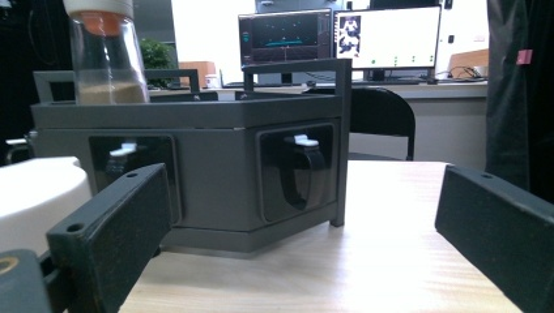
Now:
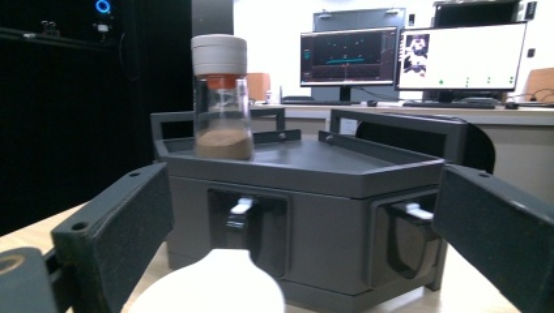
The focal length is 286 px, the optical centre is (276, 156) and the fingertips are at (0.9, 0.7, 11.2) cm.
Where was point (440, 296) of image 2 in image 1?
[344, 230]
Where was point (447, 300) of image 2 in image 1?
[351, 232]
